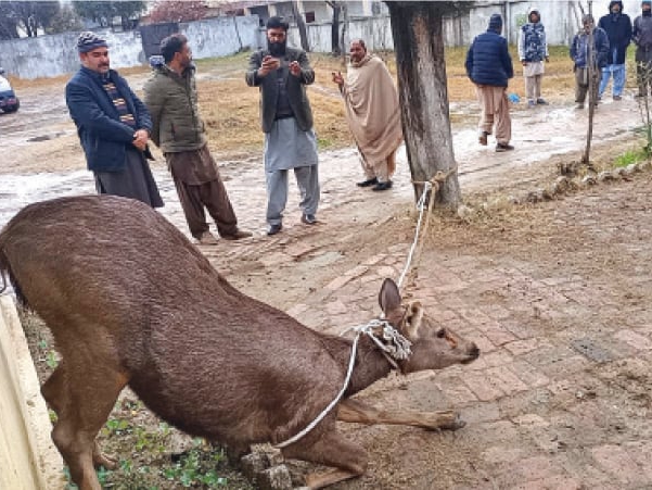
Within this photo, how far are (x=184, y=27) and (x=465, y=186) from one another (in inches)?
1307

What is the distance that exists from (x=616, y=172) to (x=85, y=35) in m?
5.40

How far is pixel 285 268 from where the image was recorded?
22.0 feet

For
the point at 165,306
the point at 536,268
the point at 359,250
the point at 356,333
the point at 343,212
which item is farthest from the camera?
the point at 343,212

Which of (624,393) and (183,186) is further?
(183,186)

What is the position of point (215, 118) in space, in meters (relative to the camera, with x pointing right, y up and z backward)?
(-2.40, 2.74, -16.35)

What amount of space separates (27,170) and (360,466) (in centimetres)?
1182

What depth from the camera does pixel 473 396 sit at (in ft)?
13.4

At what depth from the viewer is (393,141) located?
931 cm

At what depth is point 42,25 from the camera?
138 ft

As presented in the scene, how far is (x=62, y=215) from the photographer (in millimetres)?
3015

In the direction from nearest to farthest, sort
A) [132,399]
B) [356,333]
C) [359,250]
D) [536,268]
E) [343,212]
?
1. [356,333]
2. [132,399]
3. [536,268]
4. [359,250]
5. [343,212]

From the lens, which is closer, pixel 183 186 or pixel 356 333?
pixel 356 333

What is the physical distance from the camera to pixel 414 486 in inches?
134

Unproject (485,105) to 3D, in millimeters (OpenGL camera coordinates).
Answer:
(2417, 2105, -11211)

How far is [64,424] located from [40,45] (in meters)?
37.5

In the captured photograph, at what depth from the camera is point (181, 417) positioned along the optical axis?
3.12 m

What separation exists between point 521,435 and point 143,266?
6.57 ft

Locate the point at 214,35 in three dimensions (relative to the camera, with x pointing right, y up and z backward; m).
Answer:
(-5.87, 11.02, -39.54)

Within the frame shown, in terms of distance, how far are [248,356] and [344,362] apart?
1.84 feet

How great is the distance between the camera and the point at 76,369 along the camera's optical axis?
296 centimetres

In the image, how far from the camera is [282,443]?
3.26 metres

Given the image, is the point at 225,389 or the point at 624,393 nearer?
the point at 225,389
